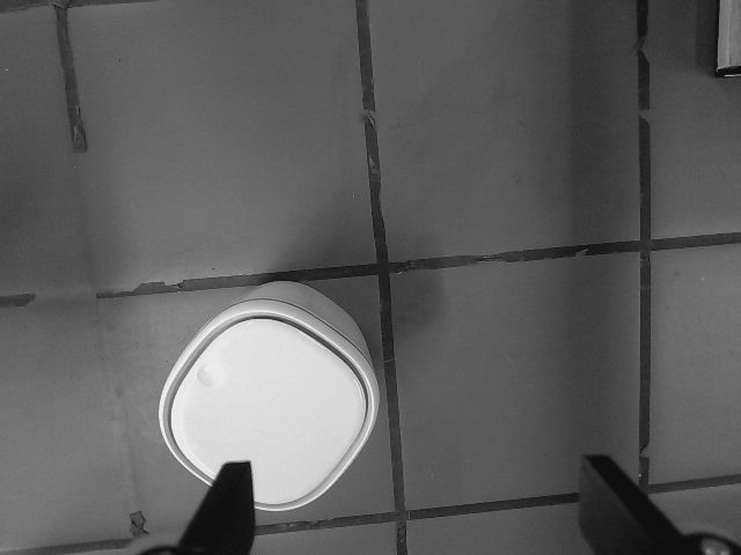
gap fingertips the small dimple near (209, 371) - 21 centimeters
